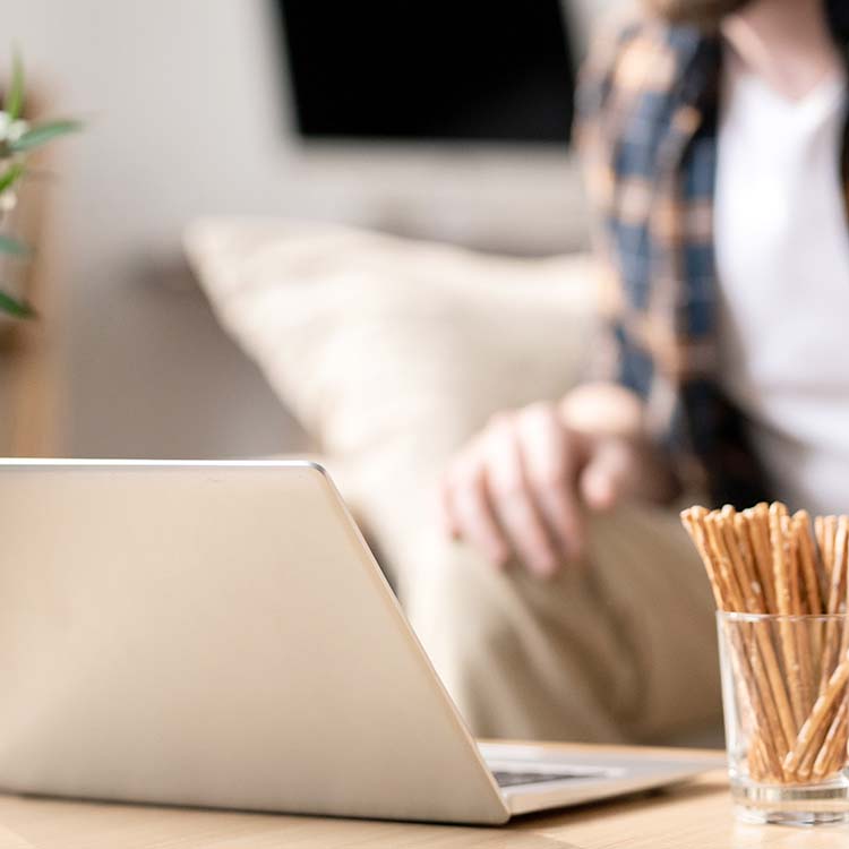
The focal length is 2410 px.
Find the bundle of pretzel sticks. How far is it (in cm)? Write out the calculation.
Pixel: (802, 651)
Opposite edges: (798, 781), (805, 512)
Apparent size = √((805 - 798)² + (781 - 512)²) = 269 px
Physical size ≈ 12.9 cm
Distance from the camera = focal length · physical size / apparent size = 2410 · 12.9 / 269 = 115.6 cm
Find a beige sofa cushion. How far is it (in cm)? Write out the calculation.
Pixel: (394, 350)
Opposite edges: (189, 254), (554, 396)
Apparent size = √((554 - 189)² + (396 - 254)²) = 392 px
Physical size ≈ 37.3 cm
Distance from the camera = focal length · physical size / apparent size = 2410 · 37.3 / 392 = 229.3 cm
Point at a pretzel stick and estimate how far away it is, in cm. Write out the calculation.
Pixel: (745, 682)
Opposite edges: (696, 507), (774, 777)
Apparent size = √((774 - 696)² + (777 - 507)²) = 281 px
Physical size ≈ 13.5 cm
Distance from the camera = focal length · physical size / apparent size = 2410 · 13.5 / 281 = 115.8 cm
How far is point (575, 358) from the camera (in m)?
2.357
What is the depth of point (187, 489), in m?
1.102
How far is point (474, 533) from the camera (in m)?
1.835
